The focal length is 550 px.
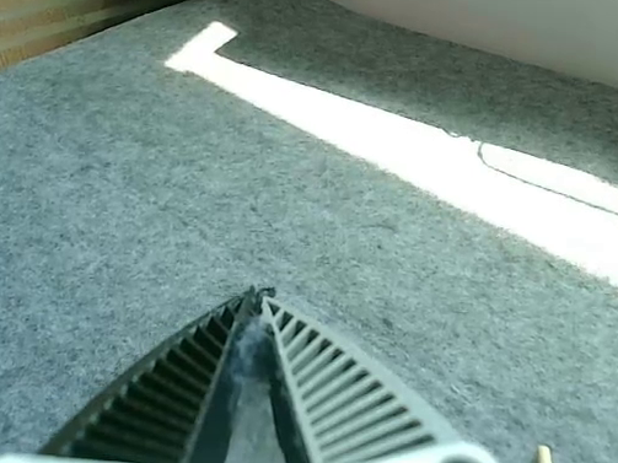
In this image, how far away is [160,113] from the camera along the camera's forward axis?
13.58 inches

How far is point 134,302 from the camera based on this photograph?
24.0 cm

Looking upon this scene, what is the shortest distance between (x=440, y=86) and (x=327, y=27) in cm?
11.6

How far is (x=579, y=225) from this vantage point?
0.298 meters

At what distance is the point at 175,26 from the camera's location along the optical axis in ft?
1.418

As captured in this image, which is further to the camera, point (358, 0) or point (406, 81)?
point (358, 0)

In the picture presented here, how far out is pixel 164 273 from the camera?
253mm

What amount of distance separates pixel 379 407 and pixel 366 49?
0.377m

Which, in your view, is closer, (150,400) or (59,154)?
(150,400)

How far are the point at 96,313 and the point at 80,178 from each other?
9.4 cm

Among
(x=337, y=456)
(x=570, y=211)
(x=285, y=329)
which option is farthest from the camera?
(x=570, y=211)

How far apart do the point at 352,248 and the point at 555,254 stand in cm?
10.1

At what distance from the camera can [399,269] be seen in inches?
10.59

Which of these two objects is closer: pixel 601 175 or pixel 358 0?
pixel 601 175

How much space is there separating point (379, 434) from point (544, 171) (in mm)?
280

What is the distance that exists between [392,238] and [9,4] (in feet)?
1.078

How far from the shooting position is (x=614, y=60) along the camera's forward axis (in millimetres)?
407

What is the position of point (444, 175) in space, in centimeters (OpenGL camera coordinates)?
(7.8, 3.3, -32.3)

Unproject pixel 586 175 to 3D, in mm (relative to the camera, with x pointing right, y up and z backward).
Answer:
(160, 33, -330)

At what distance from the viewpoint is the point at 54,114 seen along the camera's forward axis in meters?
0.334

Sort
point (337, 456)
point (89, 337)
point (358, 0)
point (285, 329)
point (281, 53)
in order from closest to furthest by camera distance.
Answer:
point (337, 456) → point (285, 329) → point (89, 337) → point (281, 53) → point (358, 0)

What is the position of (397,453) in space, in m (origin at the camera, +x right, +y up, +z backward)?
(0.013, -0.033, -0.085)

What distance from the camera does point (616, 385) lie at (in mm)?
232
